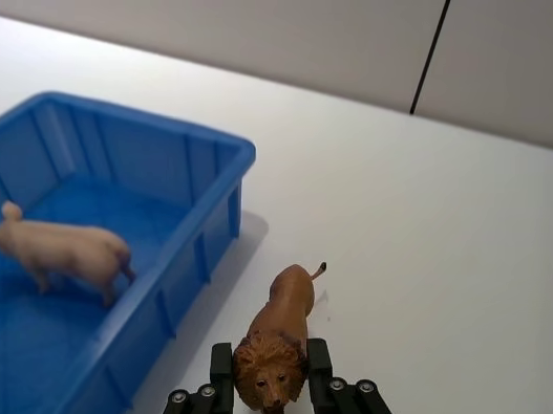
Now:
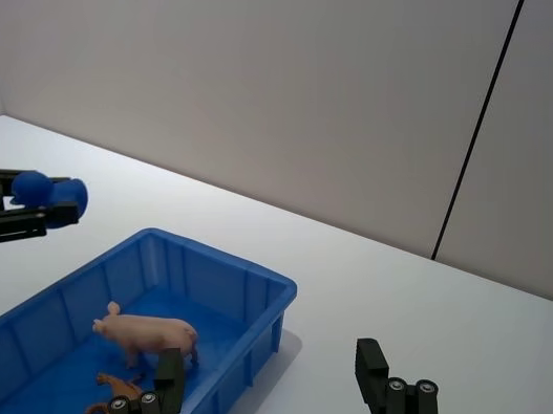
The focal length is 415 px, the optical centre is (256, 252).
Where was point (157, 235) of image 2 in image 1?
[58, 101]
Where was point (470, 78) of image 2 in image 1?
out of view
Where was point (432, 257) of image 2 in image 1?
[411, 111]
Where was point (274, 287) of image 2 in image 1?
[225, 151]
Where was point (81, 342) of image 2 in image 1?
out of view
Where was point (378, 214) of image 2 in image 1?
[345, 64]
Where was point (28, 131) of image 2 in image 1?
out of view
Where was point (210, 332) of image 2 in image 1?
[150, 224]
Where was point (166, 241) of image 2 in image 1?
[72, 109]
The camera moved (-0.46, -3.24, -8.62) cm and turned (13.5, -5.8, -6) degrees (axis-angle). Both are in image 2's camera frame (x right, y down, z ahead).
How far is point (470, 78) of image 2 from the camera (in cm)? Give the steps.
In image 1: out of view, so can't triangulate
Depth ~ 42.8 cm
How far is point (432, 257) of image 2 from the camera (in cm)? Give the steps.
In image 1: (411, 111)
Lens distortion: small
Corrected for the turn = (411, 111) rotated by (-13.5, 5.8, 6) degrees = (461, 229)
Shift in x = 461 - 432 = 29 px
Pixels from centre = 461 - 256 = 205 px
Depth = (focal length * move right - pixels from centre * move ahead) / shift = (415 * (-0.46) - 205 * (-8.62)) / 29 = (-190.9 - (-1767.1)) / 29 = 1576.2 / 29 = 54.4 cm
